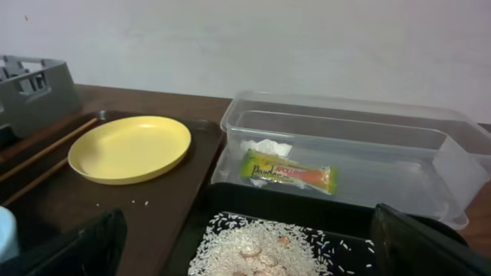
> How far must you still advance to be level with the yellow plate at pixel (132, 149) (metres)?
0.299
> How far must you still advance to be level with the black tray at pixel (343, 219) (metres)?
0.142
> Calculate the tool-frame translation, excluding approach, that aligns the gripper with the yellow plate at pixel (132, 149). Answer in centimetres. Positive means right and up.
[-18.9, -12.1]
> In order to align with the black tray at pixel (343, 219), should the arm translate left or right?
right
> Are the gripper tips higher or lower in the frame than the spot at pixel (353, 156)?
lower
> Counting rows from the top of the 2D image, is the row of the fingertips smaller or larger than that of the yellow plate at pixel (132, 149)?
larger
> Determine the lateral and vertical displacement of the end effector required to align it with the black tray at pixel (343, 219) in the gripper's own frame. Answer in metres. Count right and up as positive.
[0.111, -0.127]
